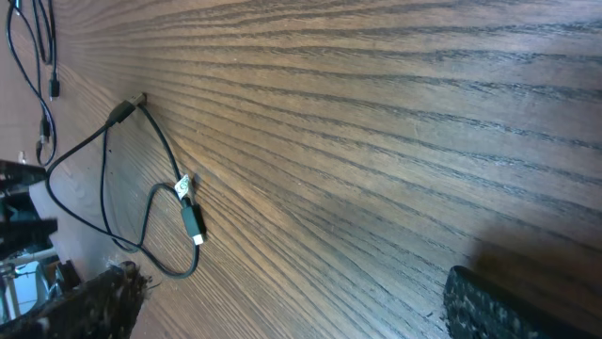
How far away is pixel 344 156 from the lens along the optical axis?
130mm

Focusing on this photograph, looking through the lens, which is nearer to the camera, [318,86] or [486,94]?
[486,94]

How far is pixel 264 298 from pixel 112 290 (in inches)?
4.56

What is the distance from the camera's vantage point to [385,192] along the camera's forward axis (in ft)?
0.39

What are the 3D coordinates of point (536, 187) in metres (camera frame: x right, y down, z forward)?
(0.069, 0.006, 0.088)

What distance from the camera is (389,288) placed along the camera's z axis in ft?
0.41

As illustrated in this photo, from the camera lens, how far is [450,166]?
0.337ft

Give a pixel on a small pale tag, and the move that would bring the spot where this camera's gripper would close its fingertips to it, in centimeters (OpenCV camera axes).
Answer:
(183, 186), offset (-8.0, -2.2, 11.9)

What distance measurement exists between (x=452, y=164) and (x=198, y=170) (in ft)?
0.54

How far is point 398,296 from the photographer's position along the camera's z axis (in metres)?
0.12

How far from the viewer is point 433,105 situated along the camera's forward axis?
0.10 metres

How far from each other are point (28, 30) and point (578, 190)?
75.9 cm

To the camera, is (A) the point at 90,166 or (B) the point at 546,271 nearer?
(B) the point at 546,271

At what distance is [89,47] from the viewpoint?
334mm

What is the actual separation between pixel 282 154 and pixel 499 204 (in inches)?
3.73

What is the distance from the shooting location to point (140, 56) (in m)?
0.25

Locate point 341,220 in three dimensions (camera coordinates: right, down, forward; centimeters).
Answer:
(1.9, 2.3, 13.6)

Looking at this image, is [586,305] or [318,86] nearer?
[586,305]

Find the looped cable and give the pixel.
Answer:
(162,141)
